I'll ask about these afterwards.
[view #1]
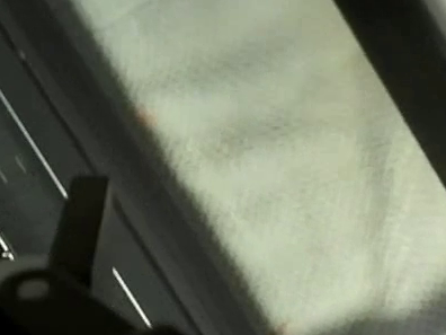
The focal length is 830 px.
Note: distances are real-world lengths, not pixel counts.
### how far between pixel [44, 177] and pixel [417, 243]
17.3 centimeters

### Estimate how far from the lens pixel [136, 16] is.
36.1 centimeters

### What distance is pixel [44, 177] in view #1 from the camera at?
39.3 centimeters

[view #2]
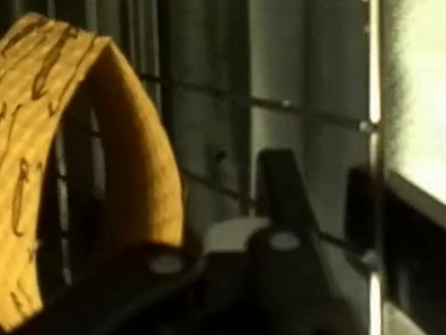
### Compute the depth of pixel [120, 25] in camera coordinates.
38.9 centimeters

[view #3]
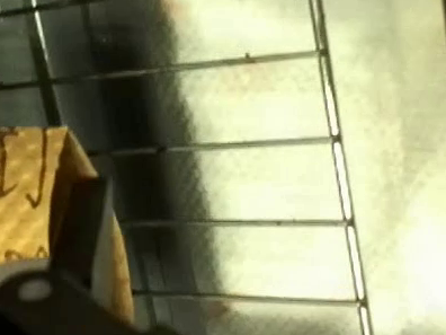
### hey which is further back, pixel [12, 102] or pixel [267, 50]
pixel [12, 102]

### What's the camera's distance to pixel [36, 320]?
10.9 centimeters

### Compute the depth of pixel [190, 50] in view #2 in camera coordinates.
35.0 centimeters

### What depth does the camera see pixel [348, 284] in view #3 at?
30.8 centimeters

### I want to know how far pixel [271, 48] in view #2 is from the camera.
30.2 centimeters

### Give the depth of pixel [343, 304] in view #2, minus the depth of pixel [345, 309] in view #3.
-20.8 centimeters

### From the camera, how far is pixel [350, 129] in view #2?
28.2 centimeters

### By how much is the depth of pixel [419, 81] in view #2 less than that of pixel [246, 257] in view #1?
12.3 centimeters

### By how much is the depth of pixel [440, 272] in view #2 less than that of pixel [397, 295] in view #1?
24.2 centimeters

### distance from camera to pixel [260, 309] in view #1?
40.4 centimeters

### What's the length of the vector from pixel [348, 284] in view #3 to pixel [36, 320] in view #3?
21.2 centimeters

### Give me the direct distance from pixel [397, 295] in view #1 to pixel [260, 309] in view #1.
6.7 centimeters

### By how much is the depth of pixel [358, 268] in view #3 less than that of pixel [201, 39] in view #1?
5.2 centimeters

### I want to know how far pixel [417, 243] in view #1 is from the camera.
35.7 centimeters

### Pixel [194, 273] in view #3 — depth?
34.9 centimeters

